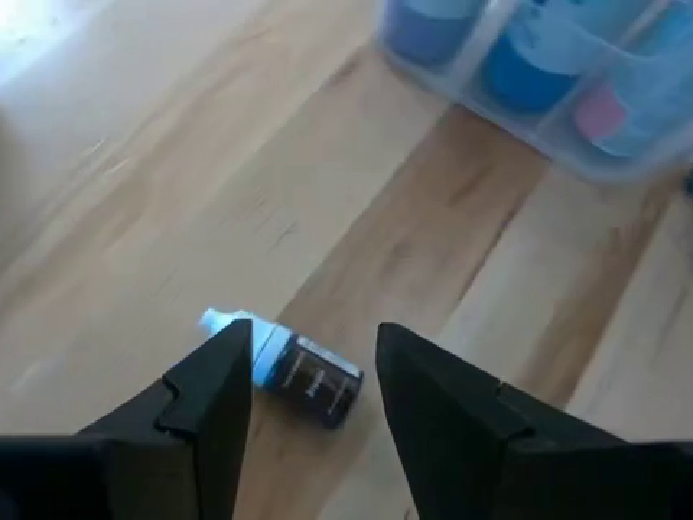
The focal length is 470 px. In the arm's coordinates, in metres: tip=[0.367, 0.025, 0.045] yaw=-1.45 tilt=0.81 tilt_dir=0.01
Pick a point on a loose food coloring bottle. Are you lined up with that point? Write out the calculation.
Loose food coloring bottle: pixel (292, 370)
Spot straight below the gripper: (307, 369)
Gap right in the picture ~ -0.004 m
Gap up in the picture ~ -0.001 m
Picture right, in the arm's axes = (cos(yaw), sin(yaw)) = (cos(-1.45), sin(-1.45)) = (0.121, -0.993)
Picture up, in the arm's axes = (-sin(yaw), cos(yaw)) = (0.993, 0.121)
Move = gap right * picture right + gap up * picture up = -0.004 * (0.121, -0.993) + (-0.001) * (0.993, 0.121) = (-0.001, 0.004) m
Goal = tip + move = (0.367, 0.025) + (-0.001, 0.004) = (0.366, 0.029) m
Distance to move = sqrt((-0.001)**2 + 0.004**2) = 0.004 m
Lined up (within 0.02 m)? 0.004 < 0.02, so yes
